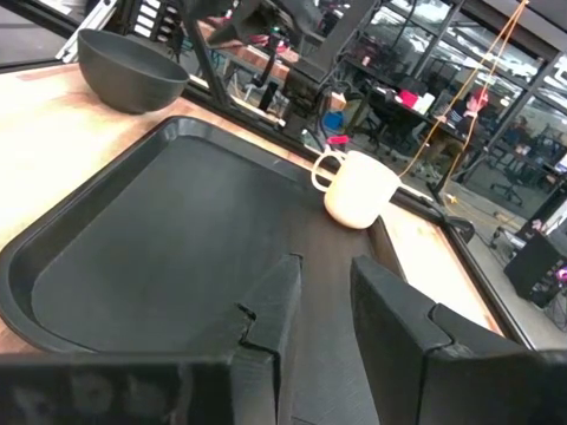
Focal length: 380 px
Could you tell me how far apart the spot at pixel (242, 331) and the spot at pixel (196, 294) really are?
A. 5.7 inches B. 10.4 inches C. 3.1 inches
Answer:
B
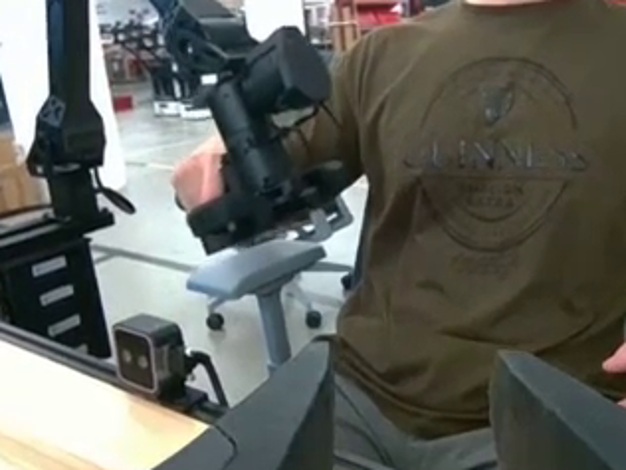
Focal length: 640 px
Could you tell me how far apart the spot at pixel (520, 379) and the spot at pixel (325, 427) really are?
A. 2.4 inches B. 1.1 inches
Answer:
B
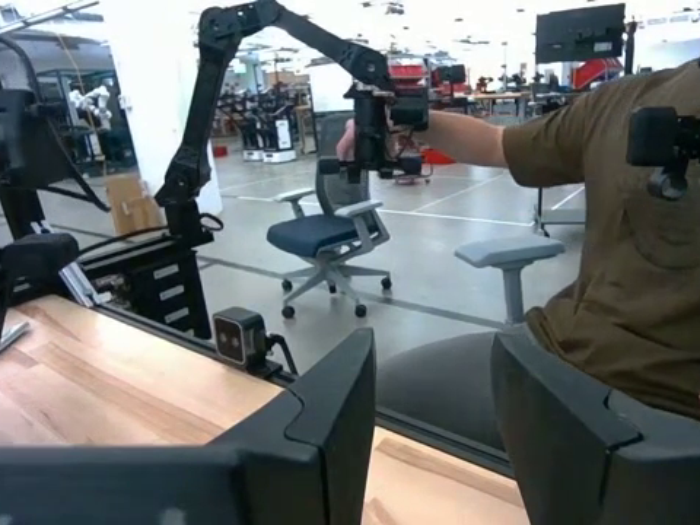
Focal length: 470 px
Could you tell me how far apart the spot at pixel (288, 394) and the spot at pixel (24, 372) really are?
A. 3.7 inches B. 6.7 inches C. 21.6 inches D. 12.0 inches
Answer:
C
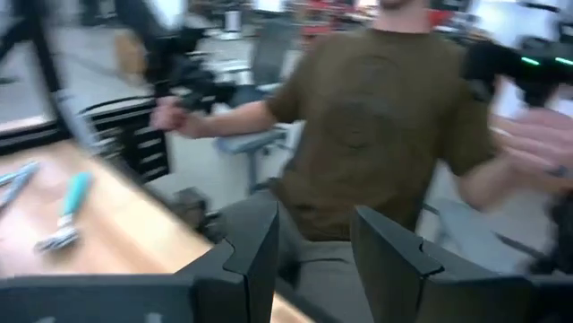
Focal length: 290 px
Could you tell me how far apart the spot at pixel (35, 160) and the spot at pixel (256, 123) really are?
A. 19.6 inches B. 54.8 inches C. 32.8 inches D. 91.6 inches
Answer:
A
